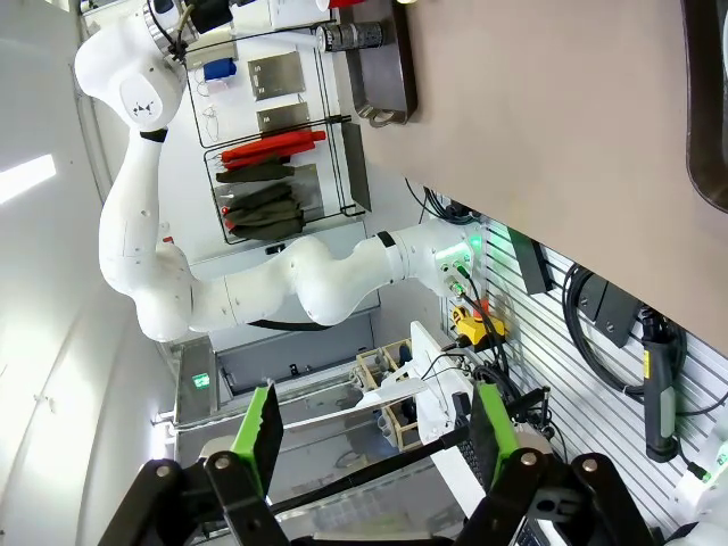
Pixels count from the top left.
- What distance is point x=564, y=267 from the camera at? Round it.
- 62 cm, roughly.
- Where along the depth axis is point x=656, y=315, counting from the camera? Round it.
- Roughly 43 cm from the viewpoint.
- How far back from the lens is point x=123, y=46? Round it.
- Around 40 cm.
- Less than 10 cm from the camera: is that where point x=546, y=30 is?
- no
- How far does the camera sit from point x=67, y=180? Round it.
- It's roughly 249 cm from the lens.
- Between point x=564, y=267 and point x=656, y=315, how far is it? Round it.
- Approximately 21 cm.
